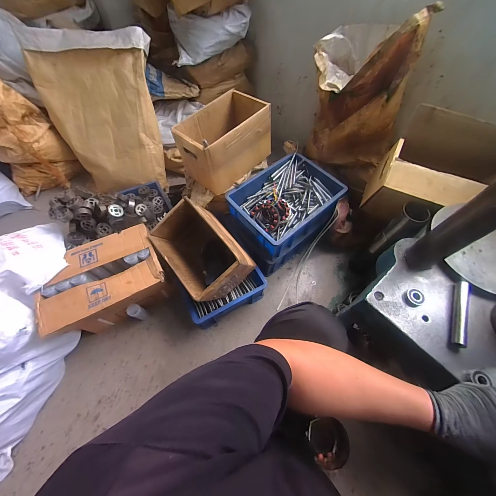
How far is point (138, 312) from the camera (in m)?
0.862
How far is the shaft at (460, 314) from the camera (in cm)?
50.0
